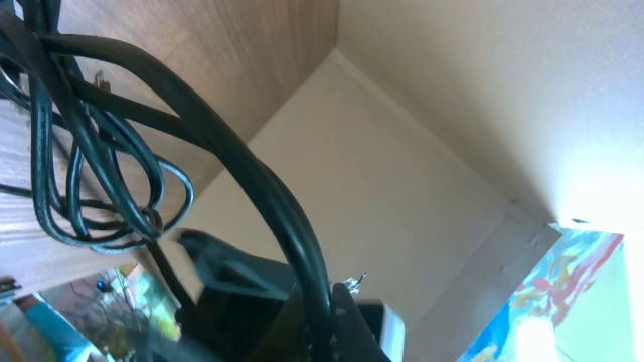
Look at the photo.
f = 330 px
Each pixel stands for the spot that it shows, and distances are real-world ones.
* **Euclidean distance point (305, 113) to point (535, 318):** 2.289 metres
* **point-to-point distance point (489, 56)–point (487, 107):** 0.134 metres
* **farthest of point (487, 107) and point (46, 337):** point (46, 337)
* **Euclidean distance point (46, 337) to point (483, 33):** 2.014 metres
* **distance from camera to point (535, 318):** 2.199 metres
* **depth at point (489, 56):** 0.505 metres
